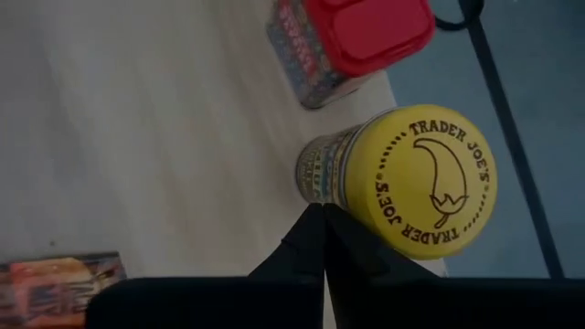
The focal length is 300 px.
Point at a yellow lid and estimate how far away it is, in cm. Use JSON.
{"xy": [421, 176], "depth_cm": 9.4}
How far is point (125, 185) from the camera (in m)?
0.175
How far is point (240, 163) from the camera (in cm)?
18.6
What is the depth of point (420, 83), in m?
1.176
